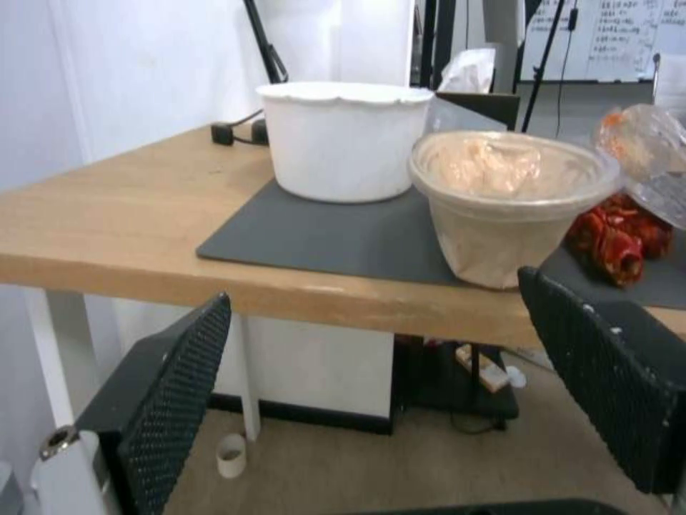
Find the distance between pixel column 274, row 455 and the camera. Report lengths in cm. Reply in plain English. The distance from the camera to pixel column 274, row 455 is 108.1 cm.
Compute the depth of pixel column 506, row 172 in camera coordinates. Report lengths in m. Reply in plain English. The camera is separated from pixel column 506, row 172 by 0.345 m.
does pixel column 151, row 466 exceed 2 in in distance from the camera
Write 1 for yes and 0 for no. 1
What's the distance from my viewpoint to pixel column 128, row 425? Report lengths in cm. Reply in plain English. Pixel column 128, row 425 sits 7.2 cm from the camera.
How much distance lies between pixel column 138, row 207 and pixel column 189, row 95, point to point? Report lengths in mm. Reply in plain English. The real-world distance between pixel column 138, row 207 and pixel column 189, row 95 is approximately 586 mm.
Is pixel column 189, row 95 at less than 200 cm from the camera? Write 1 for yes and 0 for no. 1
